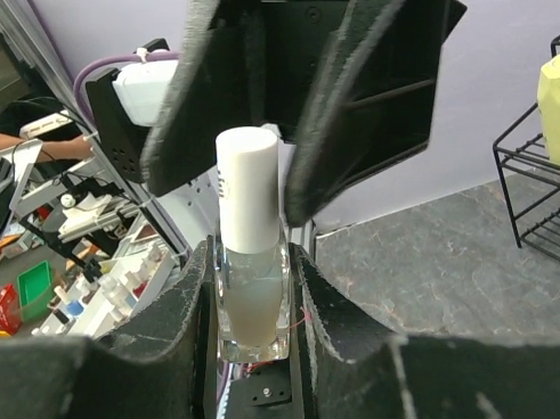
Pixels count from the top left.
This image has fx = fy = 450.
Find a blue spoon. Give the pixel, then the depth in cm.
I can't find the blue spoon in this picture.
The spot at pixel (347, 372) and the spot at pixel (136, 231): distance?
126.8 centimetres
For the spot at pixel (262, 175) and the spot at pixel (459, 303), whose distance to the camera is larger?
the spot at pixel (459, 303)
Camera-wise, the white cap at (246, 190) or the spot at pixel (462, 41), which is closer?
the white cap at (246, 190)
